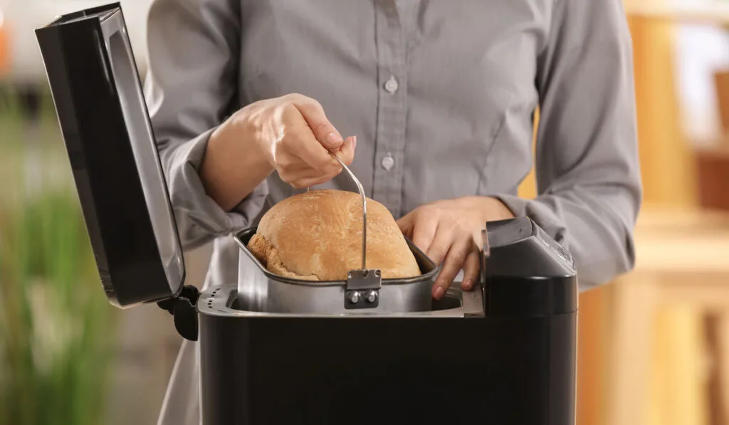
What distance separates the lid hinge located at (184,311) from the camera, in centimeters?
approx. 110.3 centimeters
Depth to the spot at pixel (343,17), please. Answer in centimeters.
approx. 151.1 centimeters
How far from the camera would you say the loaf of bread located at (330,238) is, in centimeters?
approx. 106.8 centimeters
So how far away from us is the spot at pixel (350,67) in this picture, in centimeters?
approx. 150.6 centimeters
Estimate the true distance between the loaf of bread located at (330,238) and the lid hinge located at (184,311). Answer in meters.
approx. 0.162 meters
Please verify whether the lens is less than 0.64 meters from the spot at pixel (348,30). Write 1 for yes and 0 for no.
0
